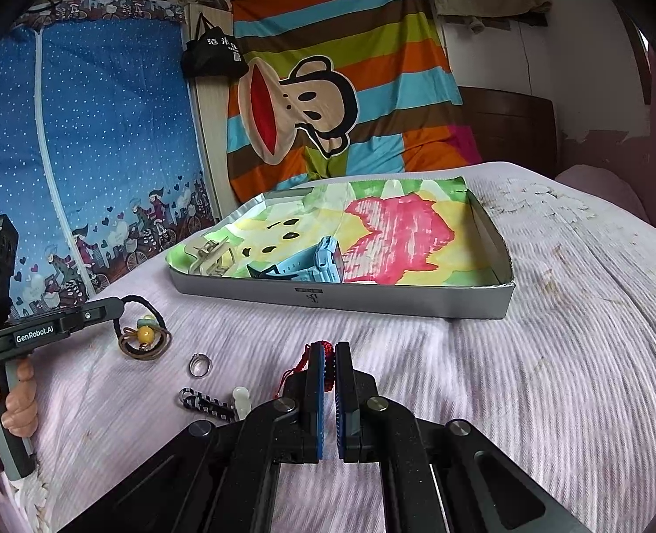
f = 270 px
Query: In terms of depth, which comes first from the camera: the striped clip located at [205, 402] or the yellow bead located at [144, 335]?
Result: The striped clip
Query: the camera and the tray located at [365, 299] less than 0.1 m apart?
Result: No
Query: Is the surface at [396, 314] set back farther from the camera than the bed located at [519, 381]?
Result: Yes
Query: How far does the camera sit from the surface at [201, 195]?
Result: About 1.185 m
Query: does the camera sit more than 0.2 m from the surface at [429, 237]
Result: Yes
